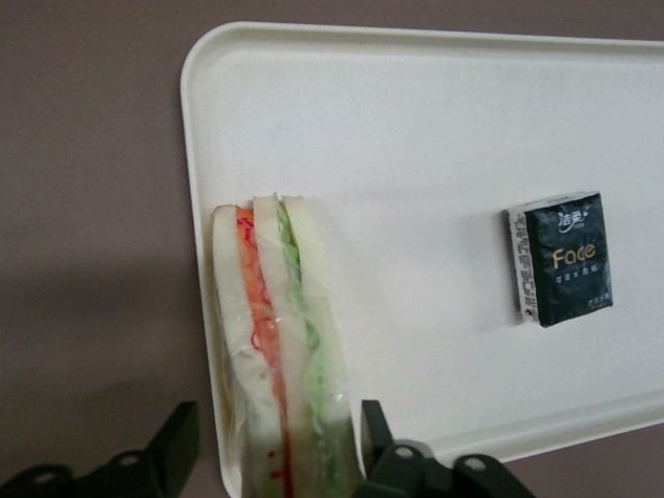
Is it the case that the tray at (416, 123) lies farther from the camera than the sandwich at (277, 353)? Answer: Yep
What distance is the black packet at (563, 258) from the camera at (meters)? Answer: Roughly 0.243 m
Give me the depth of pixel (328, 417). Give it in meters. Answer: Roughly 0.139 m
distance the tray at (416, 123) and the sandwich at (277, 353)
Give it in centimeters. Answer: Roughly 16.5 cm
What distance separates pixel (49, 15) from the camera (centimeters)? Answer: Roughly 19.6 cm
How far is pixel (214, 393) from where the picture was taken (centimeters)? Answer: Roughly 22.2 cm
